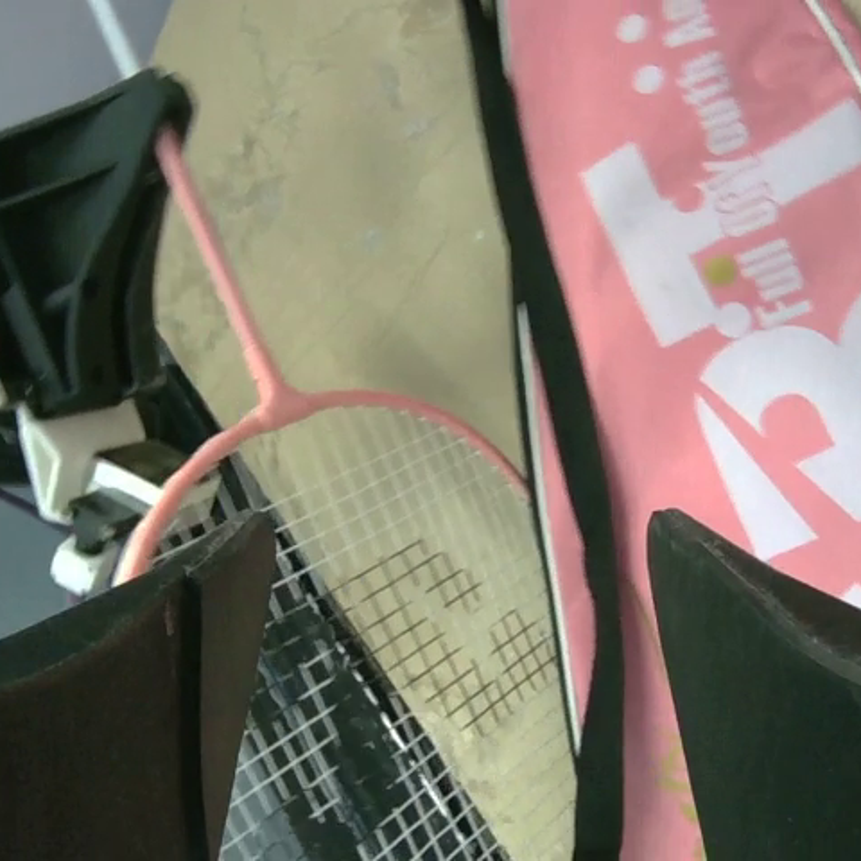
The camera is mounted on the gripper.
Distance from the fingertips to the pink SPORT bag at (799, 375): 18.5 cm.
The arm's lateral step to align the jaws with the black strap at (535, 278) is 3.2 cm to the right.
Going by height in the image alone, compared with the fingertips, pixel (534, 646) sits lower.
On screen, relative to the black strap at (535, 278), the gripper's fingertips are lower.
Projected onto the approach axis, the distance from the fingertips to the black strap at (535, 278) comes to 19.7 cm.
